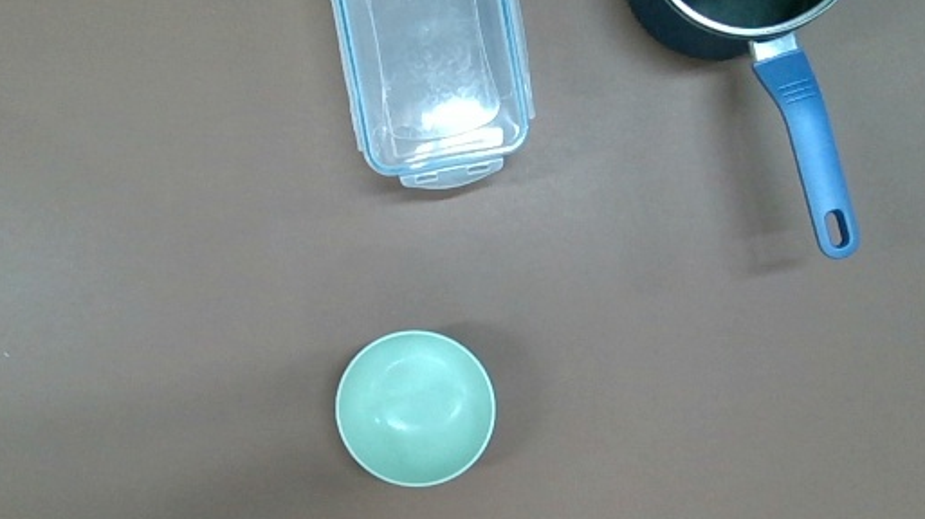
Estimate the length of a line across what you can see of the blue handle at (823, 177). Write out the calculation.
Real size ≈ 16.3 cm
Opposite edges: (778, 54), (851, 253)
Size in pixels = √((851 − 778)² + (253 − 54)²) = 212 px
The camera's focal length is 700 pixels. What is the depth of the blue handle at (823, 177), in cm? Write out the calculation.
Distance from the camera = focal length × real size / size in pixels = 700 × 16.3 / 212 = 53.8 cm
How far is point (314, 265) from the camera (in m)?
0.626
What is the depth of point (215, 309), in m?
0.632
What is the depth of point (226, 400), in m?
0.642
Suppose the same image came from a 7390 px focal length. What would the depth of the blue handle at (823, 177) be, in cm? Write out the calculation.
Distance from the camera = focal length × real size / size in pixels = 7390 × 16.3 / 212 = 568.2 cm
